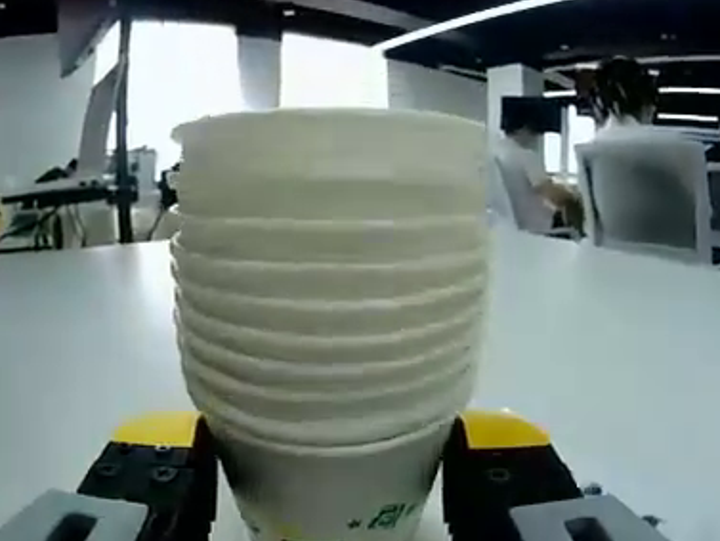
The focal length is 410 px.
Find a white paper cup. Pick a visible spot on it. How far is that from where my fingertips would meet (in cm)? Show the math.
Where the fingertips would meet: at (357, 393), depth ≈ 12.8 cm
White paper cup: at (239, 276), depth ≈ 6.3 cm
Ahead = object depth − fingertip depth = 6.3 − 12.8 = -6.5 cm
Right of the fingertips ≈ -2.5 cm
Down from the fingertips ≈ -4.8 cm
Straight-line distance = √(ahead² + right² + down²) = √((-6.5)² + (-2.5)² + (-4.8)²) = 8.5 cm
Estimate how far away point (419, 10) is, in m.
4.206
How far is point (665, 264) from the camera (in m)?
0.481
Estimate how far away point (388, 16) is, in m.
4.374
